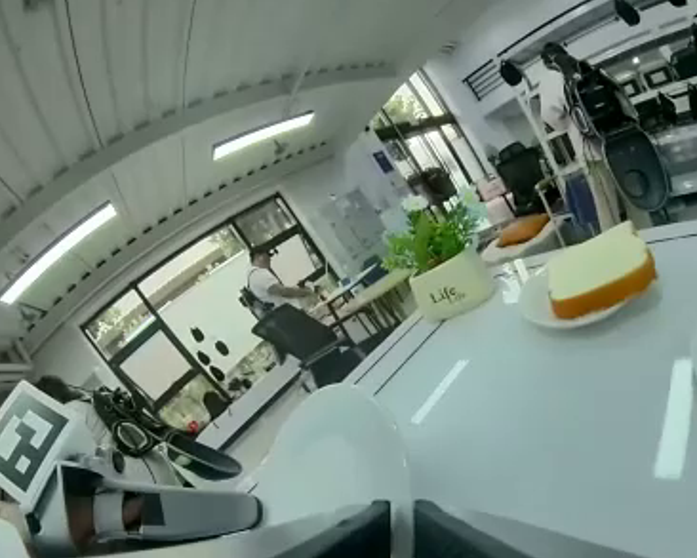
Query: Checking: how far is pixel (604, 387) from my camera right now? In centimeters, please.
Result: It's roughly 13 cm from the lens.
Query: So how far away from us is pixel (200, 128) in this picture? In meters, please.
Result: Roughly 2.55 m from the viewpoint.
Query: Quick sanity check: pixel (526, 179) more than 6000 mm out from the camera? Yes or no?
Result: No.
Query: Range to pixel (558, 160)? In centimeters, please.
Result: About 253 cm.
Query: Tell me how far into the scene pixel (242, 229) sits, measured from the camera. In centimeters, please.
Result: It's roughly 451 cm from the lens.
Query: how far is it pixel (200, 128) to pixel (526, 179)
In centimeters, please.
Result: My estimate is 327 cm.
